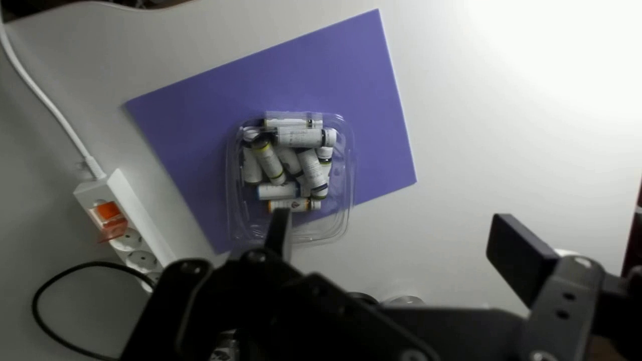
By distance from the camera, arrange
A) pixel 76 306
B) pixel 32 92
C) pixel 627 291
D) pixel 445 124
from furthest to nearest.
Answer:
pixel 76 306, pixel 445 124, pixel 32 92, pixel 627 291

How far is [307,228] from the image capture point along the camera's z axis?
0.582m

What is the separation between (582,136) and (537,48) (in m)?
0.184

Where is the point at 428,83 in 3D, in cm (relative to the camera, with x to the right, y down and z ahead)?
(14.3, -13.5, 50.4)

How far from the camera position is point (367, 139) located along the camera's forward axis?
52.6cm

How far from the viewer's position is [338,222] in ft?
1.928

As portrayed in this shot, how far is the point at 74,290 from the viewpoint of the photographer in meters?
0.564

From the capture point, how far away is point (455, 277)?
2.280ft

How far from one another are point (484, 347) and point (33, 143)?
0.546 m

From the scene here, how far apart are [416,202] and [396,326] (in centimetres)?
53.5

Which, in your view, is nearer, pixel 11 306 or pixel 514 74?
pixel 514 74

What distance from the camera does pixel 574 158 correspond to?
608mm

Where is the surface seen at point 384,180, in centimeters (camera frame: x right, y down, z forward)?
(9.4, -0.3, 56.5)

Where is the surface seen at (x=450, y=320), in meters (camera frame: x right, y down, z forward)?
(0.032, 0.034, 0.092)

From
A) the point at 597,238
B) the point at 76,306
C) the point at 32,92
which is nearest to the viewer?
the point at 32,92

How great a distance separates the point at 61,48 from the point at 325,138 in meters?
0.315

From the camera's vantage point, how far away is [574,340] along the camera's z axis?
0.076 metres

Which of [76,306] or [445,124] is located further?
[76,306]

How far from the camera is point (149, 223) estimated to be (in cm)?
52.0

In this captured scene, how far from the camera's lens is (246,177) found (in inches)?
19.54

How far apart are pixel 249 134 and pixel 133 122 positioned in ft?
0.474

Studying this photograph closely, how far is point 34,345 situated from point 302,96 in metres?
0.594

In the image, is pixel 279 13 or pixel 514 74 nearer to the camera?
pixel 279 13
